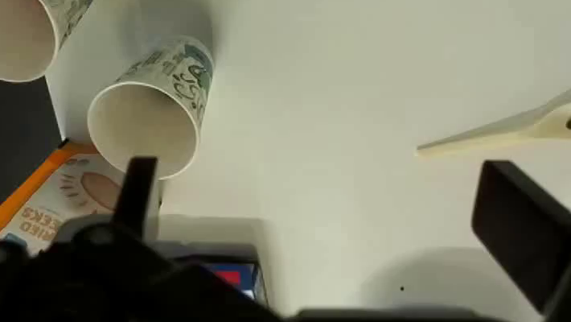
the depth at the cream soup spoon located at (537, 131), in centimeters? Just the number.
52.4
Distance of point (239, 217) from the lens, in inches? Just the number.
24.8
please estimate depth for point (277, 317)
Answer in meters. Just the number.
0.090
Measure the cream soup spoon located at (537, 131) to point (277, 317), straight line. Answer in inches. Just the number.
19.1
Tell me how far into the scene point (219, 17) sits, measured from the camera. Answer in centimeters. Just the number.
49.6
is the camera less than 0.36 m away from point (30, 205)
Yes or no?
No.
